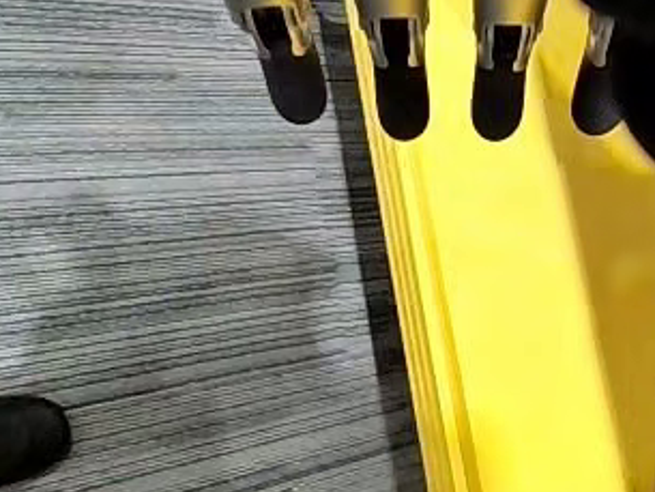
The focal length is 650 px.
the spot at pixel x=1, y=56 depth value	65.3 centimetres
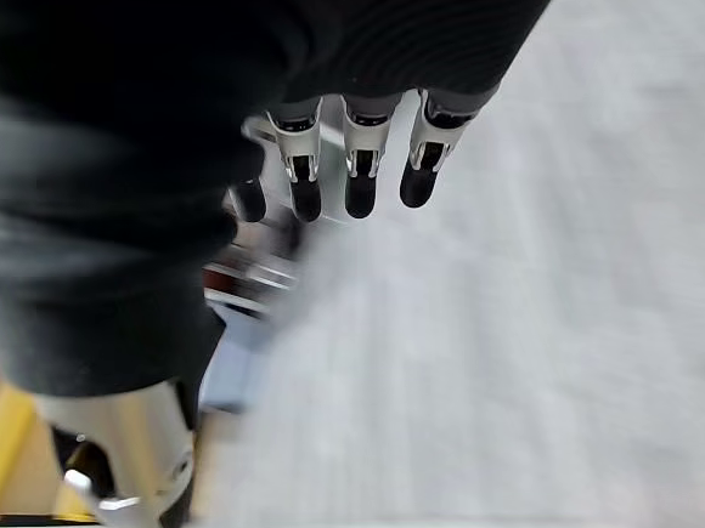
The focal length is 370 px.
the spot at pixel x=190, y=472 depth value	7.4 centimetres
